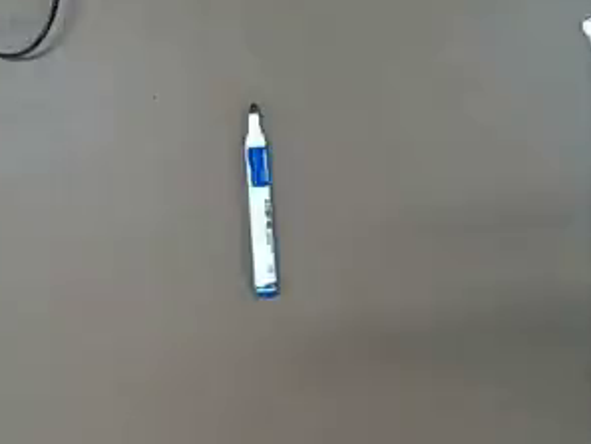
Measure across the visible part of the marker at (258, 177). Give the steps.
Actual size ≈ 13.5 cm
Edges: (253, 106), (267, 297)
Size in the image = sqrt((267 - 253)^2 + (297 - 106)^2) = 192 px
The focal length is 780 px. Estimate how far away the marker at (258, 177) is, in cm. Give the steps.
Distance = focal length * actual size / size in the image = 780 * 13.5 / 192 = 54.8 cm
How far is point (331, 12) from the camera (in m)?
0.536
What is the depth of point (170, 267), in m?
0.568
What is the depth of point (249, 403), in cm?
58.0
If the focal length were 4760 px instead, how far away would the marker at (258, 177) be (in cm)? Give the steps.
Distance = focal length * actual size / size in the image = 4760 * 13.5 / 192 = 334.7 cm
